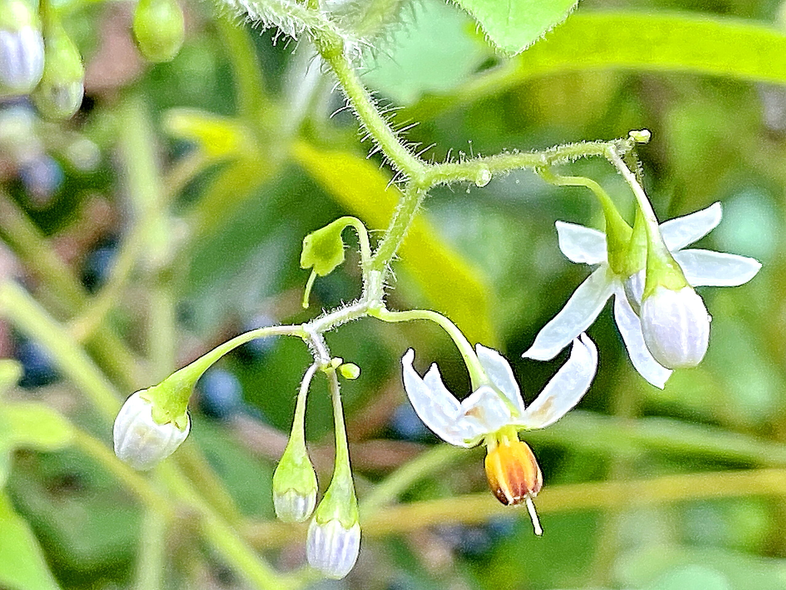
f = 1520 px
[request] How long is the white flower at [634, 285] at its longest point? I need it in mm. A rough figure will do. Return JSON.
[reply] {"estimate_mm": 15}
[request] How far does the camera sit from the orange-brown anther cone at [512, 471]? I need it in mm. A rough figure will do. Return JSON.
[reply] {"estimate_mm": 88}
